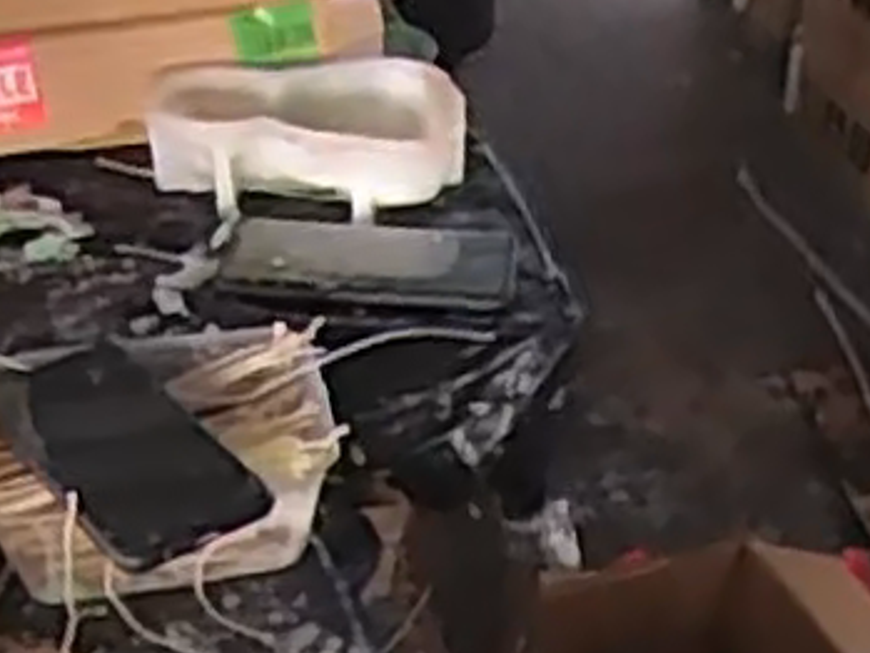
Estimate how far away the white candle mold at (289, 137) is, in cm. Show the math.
Edges: (151, 154), (468, 131)
Physical span ~ 18.5 cm
Span in the image = sqrt((468 - 151)**2 + (154 - 131)**2) = 318 px
Focal length ~ 1700 px
Distance = focal length * physical span / span in the image = 1700 * 18.5 / 318 = 98.9 cm
